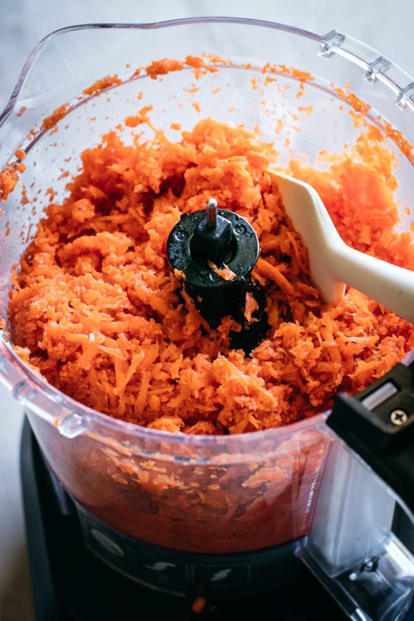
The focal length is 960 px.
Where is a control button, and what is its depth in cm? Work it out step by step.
Position in the image: (221, 575)
Edges: (192, 575), (249, 576)
Size in the image = √((249 - 192)² + (576 - 575)²) = 57 px
Physical size ≈ 3.1 cm
Distance from the camera = focal length · physical size / size in the image = 960 · 3.1 / 57 = 52.2 cm
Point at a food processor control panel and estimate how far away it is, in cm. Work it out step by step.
Position in the image: (190, 564)
Edges: (86, 544), (294, 578)
Size in the image = √((294 - 86)² + (578 - 544)²) = 211 px
Physical size ≈ 11.5 cm
Distance from the camera = focal length · physical size / size in the image = 960 · 11.5 / 211 = 52.3 cm
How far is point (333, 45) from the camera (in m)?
0.541
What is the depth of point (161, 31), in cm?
55.5
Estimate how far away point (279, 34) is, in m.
0.553
